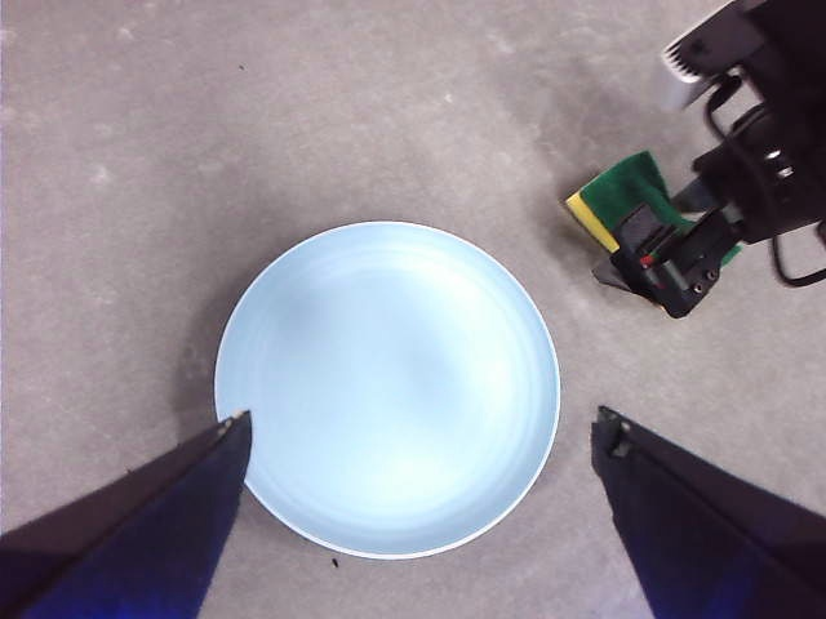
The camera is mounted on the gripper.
Query: Position of the sponge w.r.t. the fingertips, camera axes x right, y down, z forward, in cm.
Result: (14.2, -10.7, 27.3)
